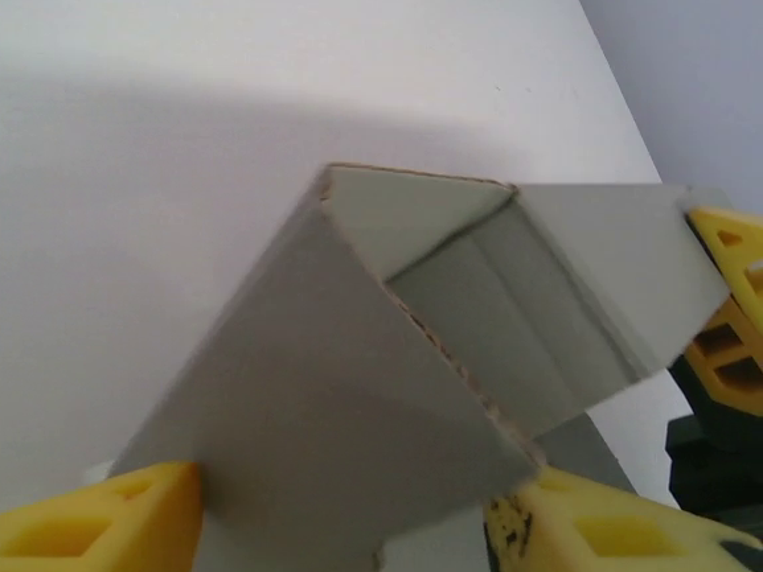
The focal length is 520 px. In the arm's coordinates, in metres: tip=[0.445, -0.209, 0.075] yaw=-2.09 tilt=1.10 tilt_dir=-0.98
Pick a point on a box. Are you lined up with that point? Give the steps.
Box: at (353, 399)
Where the gripper would land if lowered vertically: (187, 505)
Gap right in the image ≈ -0.019 m (measured parallel to the ground, though from here the point appears right of the landing spot)
Gap up in the image ≈ 0.007 m
Image right, in the arm's axes = (cos(yaw), sin(yaw)) = (cos(-2.09), sin(-2.09)) = (-0.496, -0.868)
Image up, in the arm's axes = (-sin(yaw), cos(yaw)) = (0.868, -0.496)
Move = gap right × image right + gap up × image up = -0.019 × (-0.496, -0.868) + 0.007 × (0.868, -0.496) = (0.015, 0.013) m
New position = tip + move = (0.445, -0.209) + (0.015, 0.013) = (0.460, -0.196) m
Length of the move = √(0.015² + 0.013²) = 0.01985 m
Lined up (within 0.02 m)? 0.01985 < 0.02, so yes
